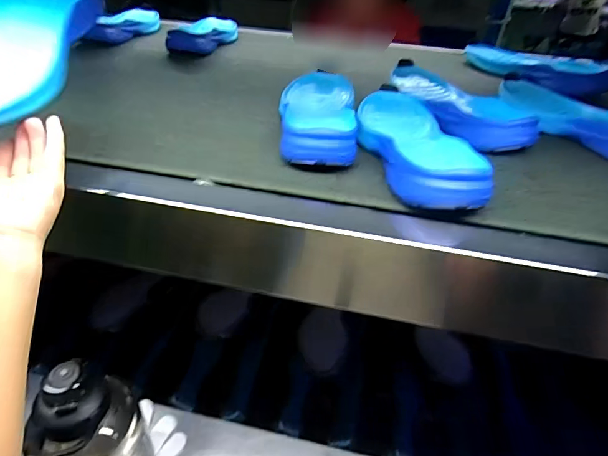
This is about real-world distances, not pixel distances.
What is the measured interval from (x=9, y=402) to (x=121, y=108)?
1.383 feet

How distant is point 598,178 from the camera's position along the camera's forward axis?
48.6cm

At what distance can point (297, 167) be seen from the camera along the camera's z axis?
0.431 metres

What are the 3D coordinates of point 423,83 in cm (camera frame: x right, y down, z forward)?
(19.8, -24.1, 66.0)

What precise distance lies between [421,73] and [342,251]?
356mm

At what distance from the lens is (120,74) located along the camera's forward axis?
0.671 m

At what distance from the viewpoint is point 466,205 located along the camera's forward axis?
0.350 metres

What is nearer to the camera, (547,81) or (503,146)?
(503,146)

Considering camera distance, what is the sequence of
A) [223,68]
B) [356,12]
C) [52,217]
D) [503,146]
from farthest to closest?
[356,12] > [223,68] > [503,146] > [52,217]

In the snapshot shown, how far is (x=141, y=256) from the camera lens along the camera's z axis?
24.67 inches

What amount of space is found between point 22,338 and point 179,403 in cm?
47.3

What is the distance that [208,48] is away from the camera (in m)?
0.801

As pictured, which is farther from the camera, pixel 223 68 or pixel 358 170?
pixel 223 68

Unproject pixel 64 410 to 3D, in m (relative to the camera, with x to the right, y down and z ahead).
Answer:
(-0.251, 0.191, 0.396)

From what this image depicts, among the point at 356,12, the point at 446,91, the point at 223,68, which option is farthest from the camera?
the point at 356,12

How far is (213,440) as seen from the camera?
588 millimetres

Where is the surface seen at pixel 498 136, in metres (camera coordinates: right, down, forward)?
(0.232, -0.110, 0.480)

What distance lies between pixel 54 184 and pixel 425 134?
39.8 centimetres

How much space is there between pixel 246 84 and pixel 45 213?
1.437ft

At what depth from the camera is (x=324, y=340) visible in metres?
0.675

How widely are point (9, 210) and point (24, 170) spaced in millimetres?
71

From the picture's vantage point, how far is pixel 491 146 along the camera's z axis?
1.587 ft

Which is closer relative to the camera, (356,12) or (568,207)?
(568,207)
